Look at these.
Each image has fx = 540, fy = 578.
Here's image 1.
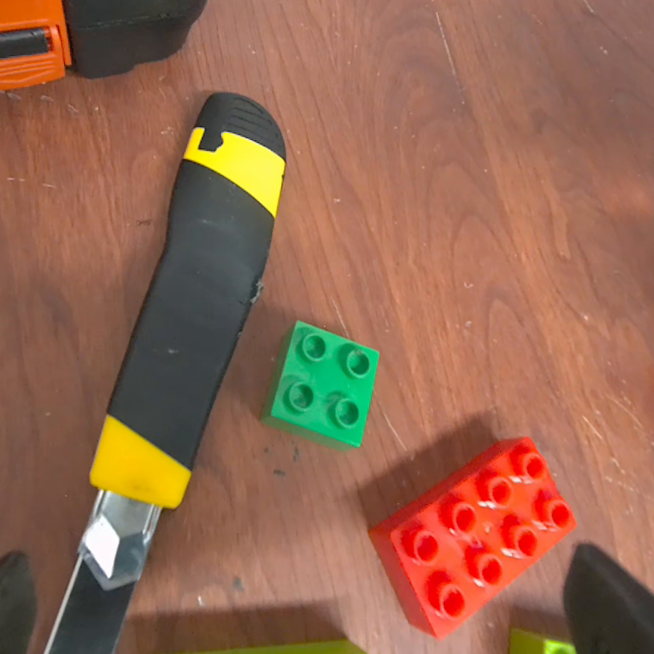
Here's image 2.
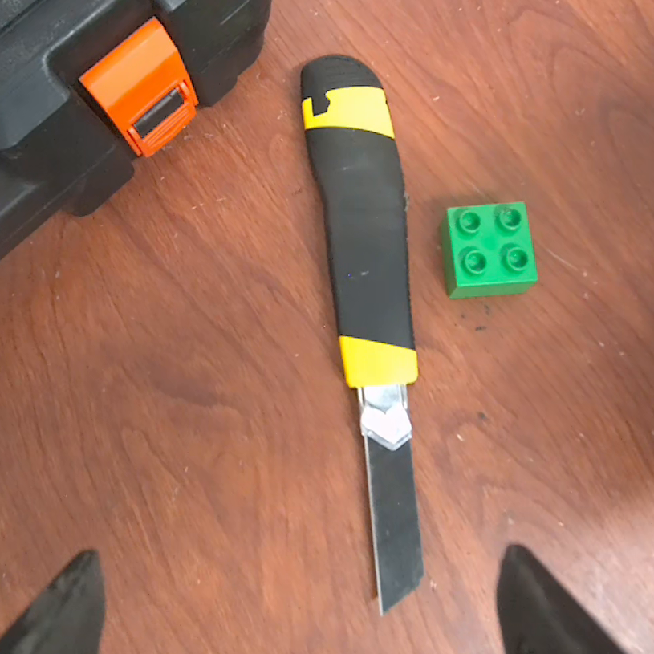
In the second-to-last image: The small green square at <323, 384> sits eighteen centimetres from the camera.
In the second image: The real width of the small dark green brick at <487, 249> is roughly three centimetres.
